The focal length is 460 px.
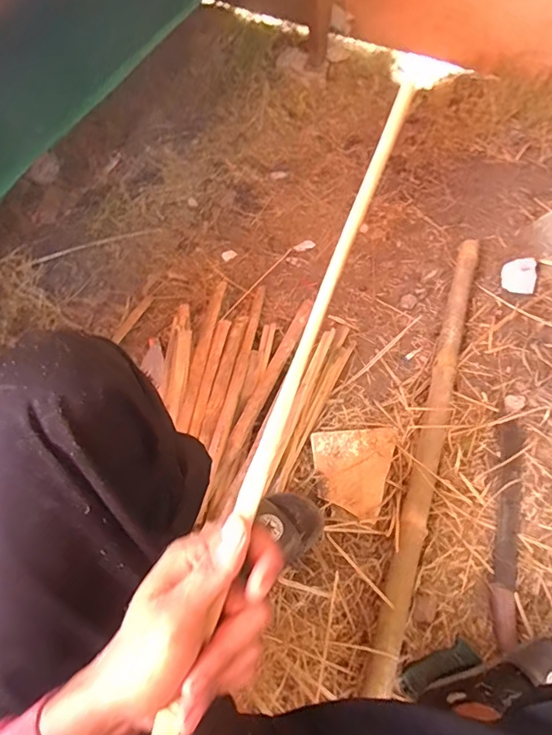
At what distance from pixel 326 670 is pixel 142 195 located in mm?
1005

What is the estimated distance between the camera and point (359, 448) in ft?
2.529

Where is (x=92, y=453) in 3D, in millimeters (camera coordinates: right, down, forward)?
(-120, 56, 297)

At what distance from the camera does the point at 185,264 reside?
997 millimetres

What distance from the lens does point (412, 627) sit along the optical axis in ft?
2.175

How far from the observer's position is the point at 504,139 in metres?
1.099

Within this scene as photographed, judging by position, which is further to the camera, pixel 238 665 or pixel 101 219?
pixel 101 219

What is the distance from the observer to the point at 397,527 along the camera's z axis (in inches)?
27.58

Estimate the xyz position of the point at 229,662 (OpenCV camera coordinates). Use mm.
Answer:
(-24, 150, 232)

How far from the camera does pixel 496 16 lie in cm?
116.2

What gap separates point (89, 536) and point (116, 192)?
2.930 ft

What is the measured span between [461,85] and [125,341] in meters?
1.077

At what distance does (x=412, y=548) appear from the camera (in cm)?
67.6

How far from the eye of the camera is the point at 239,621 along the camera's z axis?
238 millimetres

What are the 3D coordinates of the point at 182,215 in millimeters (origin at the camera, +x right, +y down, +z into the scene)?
(-216, -350, 1048)

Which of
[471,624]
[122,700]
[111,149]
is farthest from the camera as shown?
[111,149]

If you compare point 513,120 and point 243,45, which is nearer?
point 513,120

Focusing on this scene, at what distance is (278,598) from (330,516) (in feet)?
0.466

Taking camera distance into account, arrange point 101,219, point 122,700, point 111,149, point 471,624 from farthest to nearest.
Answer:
1. point 111,149
2. point 101,219
3. point 471,624
4. point 122,700

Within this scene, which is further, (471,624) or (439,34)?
(439,34)

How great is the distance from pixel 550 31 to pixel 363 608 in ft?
4.507

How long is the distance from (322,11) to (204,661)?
1487mm

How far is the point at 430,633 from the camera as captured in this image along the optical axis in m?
0.660
